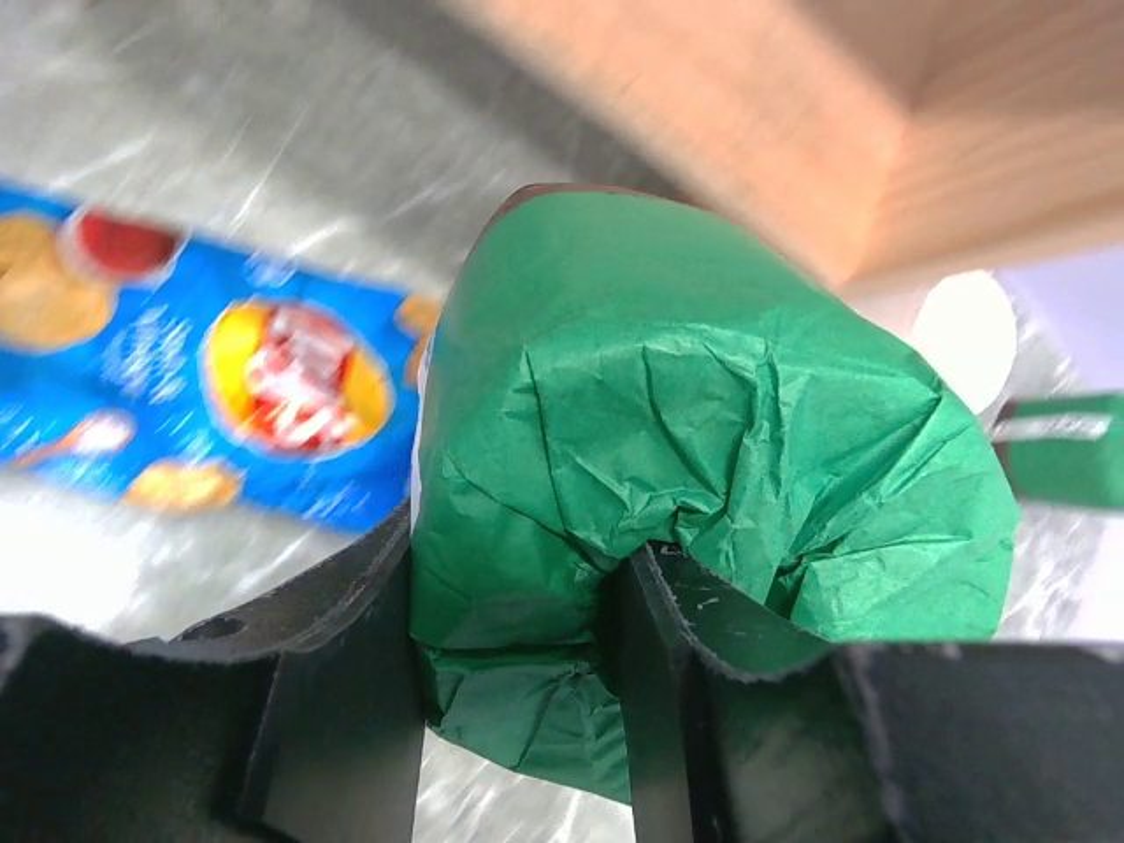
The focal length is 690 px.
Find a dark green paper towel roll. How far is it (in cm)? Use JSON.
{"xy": [641, 381], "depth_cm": 9.8}
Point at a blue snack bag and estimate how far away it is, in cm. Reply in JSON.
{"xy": [185, 373], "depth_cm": 33.7}
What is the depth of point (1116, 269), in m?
0.63
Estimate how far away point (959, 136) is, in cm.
29.9
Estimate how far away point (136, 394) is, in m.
0.33
